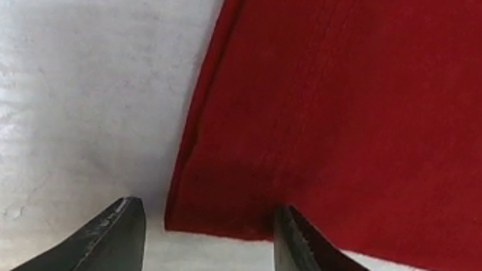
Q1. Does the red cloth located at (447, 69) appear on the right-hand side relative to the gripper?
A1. yes

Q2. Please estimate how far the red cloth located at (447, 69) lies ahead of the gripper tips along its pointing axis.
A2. 3.1 cm

